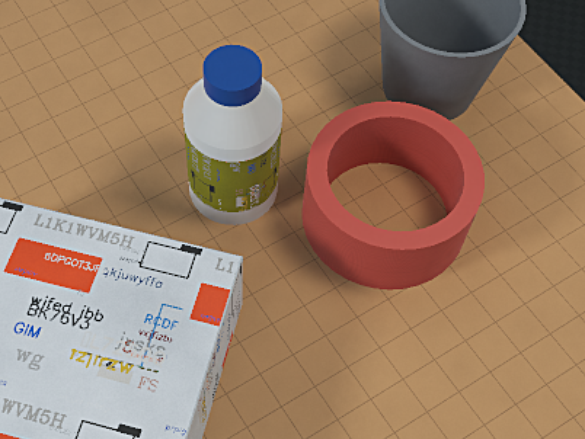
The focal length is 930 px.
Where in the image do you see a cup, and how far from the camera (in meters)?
(447,19), 0.600 meters

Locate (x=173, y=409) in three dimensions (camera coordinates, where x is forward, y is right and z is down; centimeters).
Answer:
(43.1, -5.5, 8.8)

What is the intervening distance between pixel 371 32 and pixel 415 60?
0.340 ft

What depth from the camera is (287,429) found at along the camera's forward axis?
490 millimetres

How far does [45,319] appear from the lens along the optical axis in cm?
45.0

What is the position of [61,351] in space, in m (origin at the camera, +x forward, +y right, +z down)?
(0.443, -0.111, 0.063)

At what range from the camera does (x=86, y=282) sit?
1.514 feet

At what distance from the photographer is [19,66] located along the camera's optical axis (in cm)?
60.3

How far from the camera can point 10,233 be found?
47.3 cm

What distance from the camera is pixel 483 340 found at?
0.52m

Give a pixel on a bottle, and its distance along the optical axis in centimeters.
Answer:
[233, 137], 48.0 centimeters

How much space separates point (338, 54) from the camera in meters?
0.62

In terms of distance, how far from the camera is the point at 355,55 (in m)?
0.62
